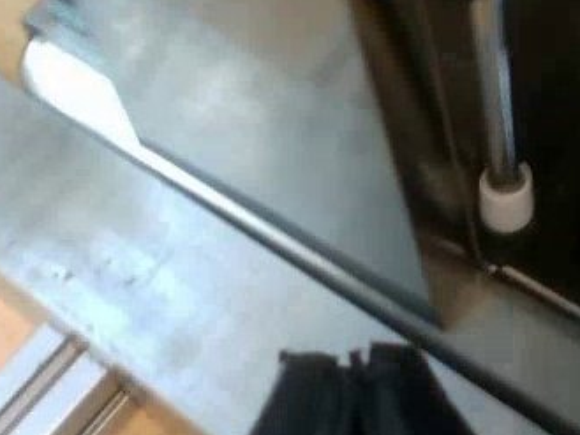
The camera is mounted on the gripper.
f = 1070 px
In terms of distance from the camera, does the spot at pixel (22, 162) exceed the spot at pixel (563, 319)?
yes
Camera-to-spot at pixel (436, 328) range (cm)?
27.5 cm
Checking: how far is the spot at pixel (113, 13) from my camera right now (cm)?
29.3 cm
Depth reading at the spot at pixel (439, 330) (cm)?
27.4 cm
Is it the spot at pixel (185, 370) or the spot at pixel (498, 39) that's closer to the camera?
the spot at pixel (498, 39)
